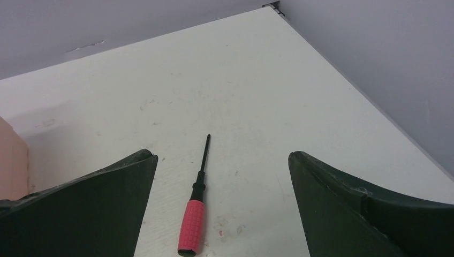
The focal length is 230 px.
Input: Please find the distance between the screwdriver and the gripper's fingertips. Roughly is fine.
Output: About 13 centimetres
